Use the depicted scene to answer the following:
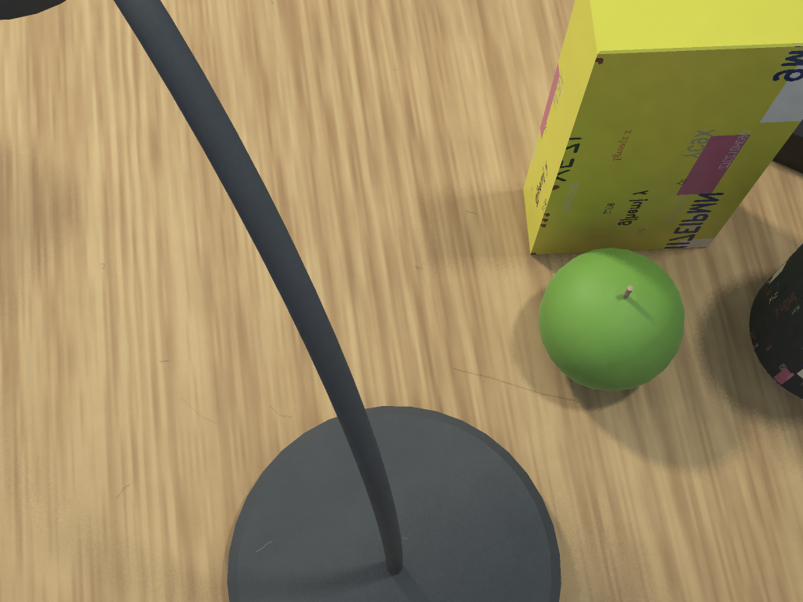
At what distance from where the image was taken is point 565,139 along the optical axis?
41.4 centimetres

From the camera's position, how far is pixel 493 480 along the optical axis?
0.461 metres

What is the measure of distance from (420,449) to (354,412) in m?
0.216

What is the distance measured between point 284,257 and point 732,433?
0.342 m

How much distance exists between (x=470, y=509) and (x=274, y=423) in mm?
103

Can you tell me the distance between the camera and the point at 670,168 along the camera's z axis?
43.6 centimetres

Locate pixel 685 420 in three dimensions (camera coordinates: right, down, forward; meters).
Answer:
(0.137, 0.058, 0.490)

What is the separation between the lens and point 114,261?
51.5 cm

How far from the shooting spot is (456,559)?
0.448 meters

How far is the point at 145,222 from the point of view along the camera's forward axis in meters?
0.523

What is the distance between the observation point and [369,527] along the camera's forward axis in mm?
453

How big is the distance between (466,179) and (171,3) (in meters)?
0.196

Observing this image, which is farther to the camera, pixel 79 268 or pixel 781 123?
pixel 79 268

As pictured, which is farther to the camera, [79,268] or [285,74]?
[285,74]

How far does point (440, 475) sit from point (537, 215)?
13.3 cm

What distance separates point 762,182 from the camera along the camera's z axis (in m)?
0.535

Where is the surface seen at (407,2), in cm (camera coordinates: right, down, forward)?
(0.3, -16.8, 57.2)

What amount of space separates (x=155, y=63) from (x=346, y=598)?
1.014 ft

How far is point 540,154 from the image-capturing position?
474mm

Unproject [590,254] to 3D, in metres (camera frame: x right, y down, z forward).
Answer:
(0.087, -0.021, 0.466)

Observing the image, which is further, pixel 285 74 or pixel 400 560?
pixel 285 74

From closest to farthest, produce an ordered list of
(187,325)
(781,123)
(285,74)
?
(781,123)
(187,325)
(285,74)

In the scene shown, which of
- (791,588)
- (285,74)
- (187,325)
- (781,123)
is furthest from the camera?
(285,74)
